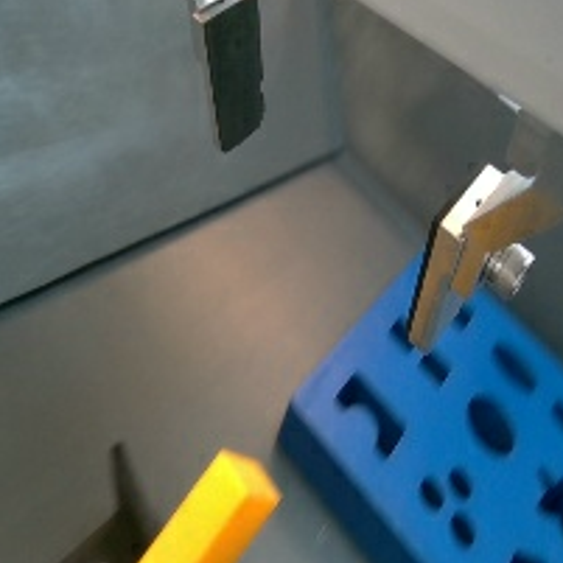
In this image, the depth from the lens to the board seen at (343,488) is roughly 308mm.
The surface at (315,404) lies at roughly 319mm from the camera.
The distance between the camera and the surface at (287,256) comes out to 468mm.
